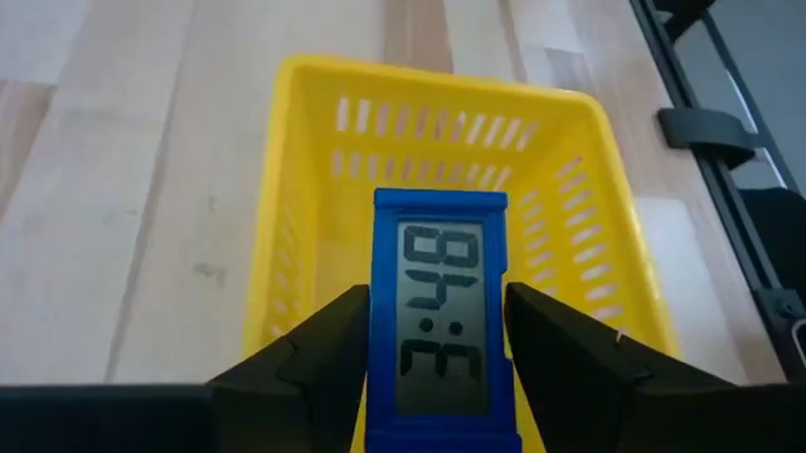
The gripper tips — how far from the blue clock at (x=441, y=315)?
I'd put it at 1.4 cm.
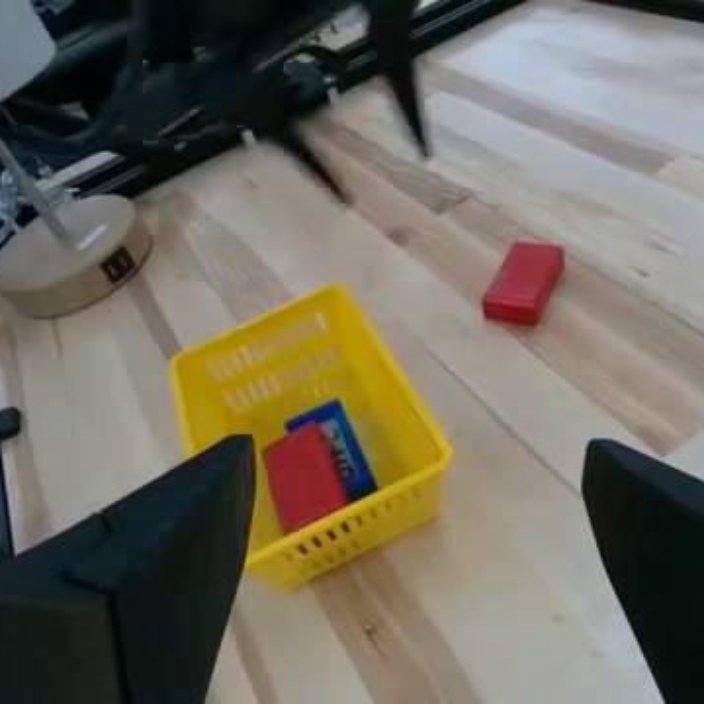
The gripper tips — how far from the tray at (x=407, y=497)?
I'd put it at 17.9 cm.
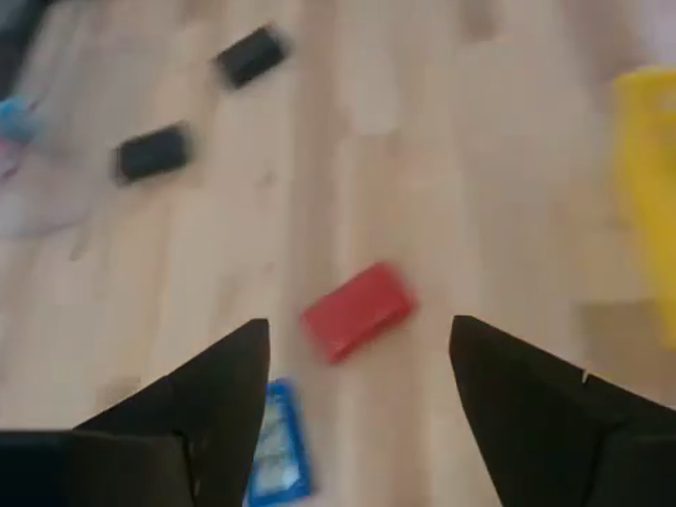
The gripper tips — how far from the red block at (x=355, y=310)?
I'd put it at 16.1 cm.
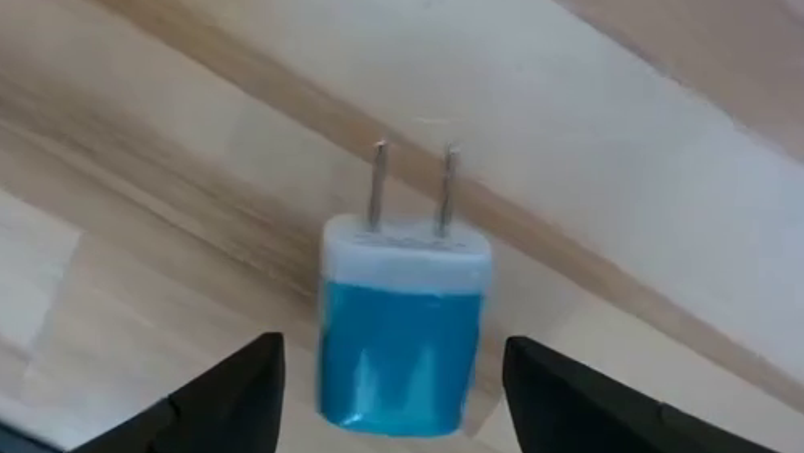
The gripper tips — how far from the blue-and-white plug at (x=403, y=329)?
I'd put it at 1.8 cm.
